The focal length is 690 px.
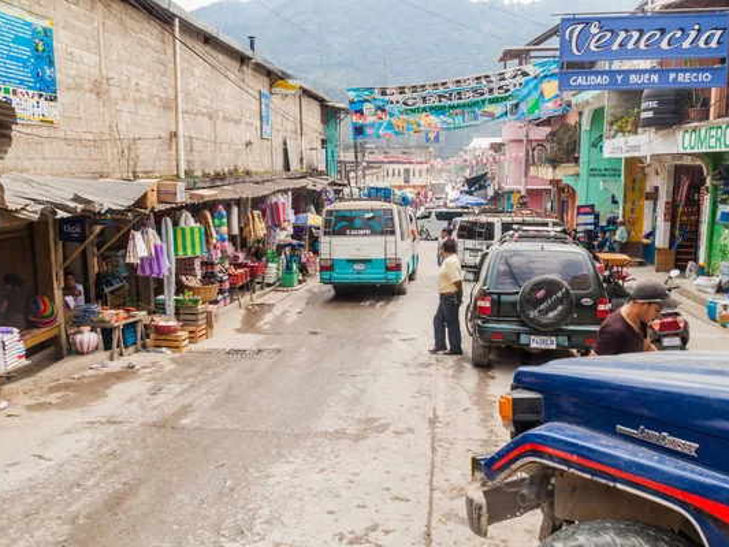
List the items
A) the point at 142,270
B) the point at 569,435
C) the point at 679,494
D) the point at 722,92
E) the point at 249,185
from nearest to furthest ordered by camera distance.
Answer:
the point at 679,494
the point at 569,435
the point at 142,270
the point at 722,92
the point at 249,185

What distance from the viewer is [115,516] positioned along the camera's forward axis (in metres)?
5.40

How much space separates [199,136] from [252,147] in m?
4.73

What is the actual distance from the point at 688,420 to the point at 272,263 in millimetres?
17210

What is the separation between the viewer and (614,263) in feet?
48.9

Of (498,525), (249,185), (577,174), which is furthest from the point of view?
(577,174)

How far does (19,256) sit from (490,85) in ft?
48.7

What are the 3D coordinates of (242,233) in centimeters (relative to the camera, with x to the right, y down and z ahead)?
(-333, -111, 1906)

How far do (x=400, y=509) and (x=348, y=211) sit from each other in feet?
38.1

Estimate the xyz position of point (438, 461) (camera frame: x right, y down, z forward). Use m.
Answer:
(0.69, 1.76, 6.49)

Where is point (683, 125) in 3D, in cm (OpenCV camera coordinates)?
(747, -348, 1613)

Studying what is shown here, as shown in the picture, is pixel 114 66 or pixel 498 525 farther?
pixel 114 66

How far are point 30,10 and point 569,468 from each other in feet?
32.6

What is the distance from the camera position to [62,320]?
10343mm

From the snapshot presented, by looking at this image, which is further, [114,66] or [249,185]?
[249,185]

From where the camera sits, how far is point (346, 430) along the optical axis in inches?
292

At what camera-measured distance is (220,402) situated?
8.53m

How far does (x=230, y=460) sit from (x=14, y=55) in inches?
257

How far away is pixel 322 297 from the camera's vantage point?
17.9 m

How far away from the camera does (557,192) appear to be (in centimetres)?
4128

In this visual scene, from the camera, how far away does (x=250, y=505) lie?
5.59 metres

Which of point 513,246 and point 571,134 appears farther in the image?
point 571,134

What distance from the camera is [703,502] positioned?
2613 mm
